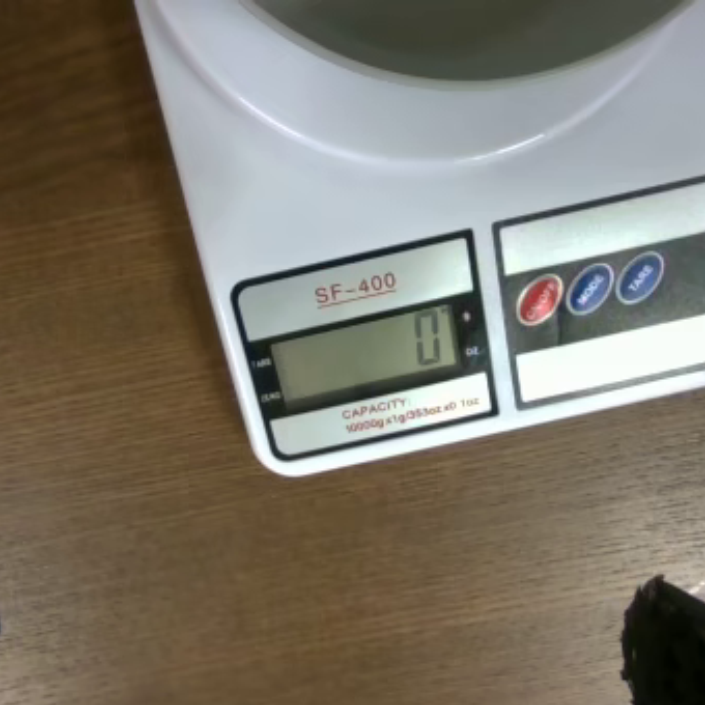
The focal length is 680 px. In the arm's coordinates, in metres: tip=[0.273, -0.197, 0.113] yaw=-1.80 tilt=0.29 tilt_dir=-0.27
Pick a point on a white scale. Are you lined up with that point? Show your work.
White scale: pixel (343, 189)
Where the gripper would land: (316, 429)
Error right in the image ~ 0.007 m
Error up in the image ~ 0.067 m
Image right, in the arm's axes = (cos(yaw), sin(yaw)) = (cos(-1.80), sin(-1.80)) = (-0.227, -0.974)
Image up, in the arm's axes = (-sin(yaw), cos(yaw)) = (0.974, -0.227)
Move = error right * image right + error up * image up = 0.007 * (-0.227, -0.974) + 0.067 * (0.974, -0.227) = (0.064, -0.022) m
Goal = tip + move = (0.273, -0.197) + (0.064, -0.022) = (0.337, -0.219) m
Distance to move = sqrt(0.064**2 + (-0.022)**2) = 0.068 m
Lined up (within 0.02 m)? 0.068 >= 0.02, so no
